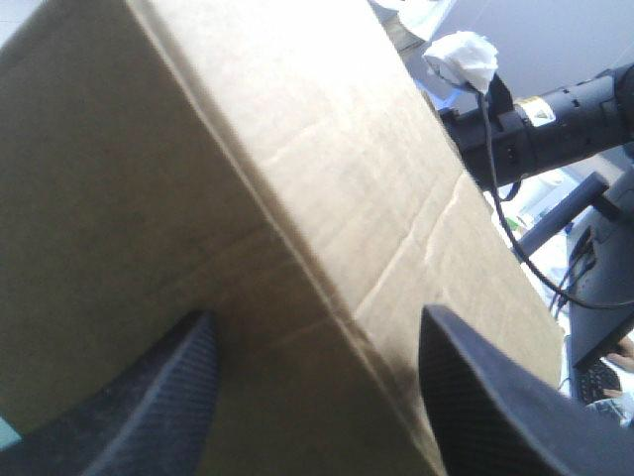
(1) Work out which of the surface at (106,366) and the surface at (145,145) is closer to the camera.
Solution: The surface at (145,145)
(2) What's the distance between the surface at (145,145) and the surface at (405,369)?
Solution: About 8.1 centimetres
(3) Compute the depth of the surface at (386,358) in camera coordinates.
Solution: About 11.6 centimetres
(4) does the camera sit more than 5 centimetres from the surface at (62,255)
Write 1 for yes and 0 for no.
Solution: 1
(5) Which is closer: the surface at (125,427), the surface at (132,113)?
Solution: The surface at (125,427)
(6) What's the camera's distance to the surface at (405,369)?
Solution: About 12.1 centimetres
